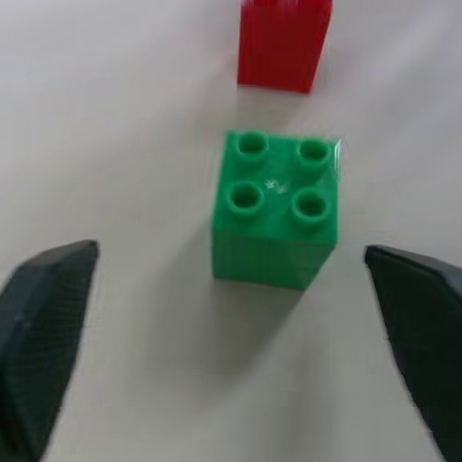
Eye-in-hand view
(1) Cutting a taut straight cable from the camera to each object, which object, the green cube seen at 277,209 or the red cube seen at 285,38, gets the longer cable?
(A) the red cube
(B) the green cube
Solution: A
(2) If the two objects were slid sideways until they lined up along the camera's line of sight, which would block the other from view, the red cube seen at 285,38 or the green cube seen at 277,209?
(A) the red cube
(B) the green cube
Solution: B
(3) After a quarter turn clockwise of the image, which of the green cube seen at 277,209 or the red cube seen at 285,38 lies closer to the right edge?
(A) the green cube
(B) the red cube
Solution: B
